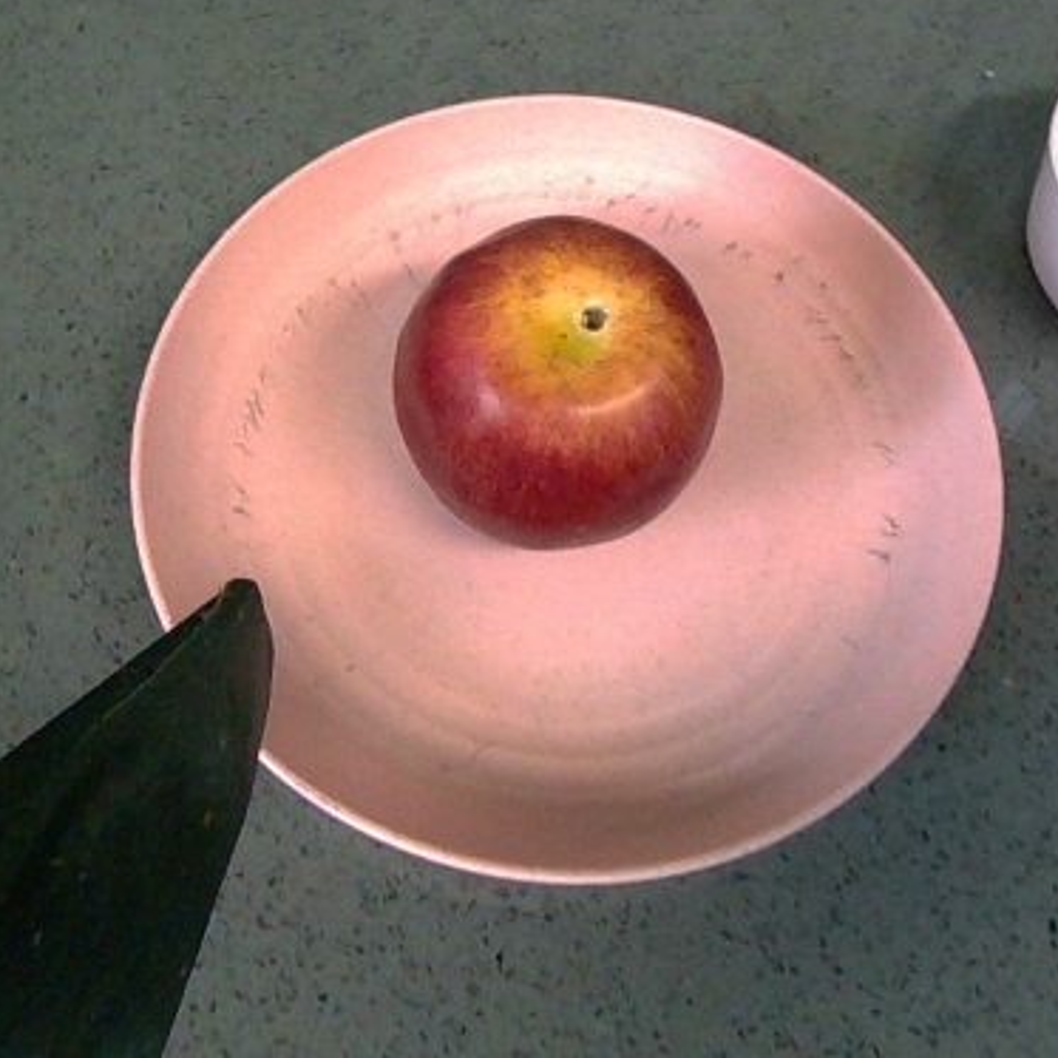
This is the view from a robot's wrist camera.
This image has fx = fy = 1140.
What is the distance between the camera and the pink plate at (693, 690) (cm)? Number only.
28.0

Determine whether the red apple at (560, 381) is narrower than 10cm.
Yes

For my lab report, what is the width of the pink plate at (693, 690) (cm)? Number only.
21.2

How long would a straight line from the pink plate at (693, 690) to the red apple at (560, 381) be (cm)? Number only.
9.0

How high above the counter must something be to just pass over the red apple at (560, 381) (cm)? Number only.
7.7

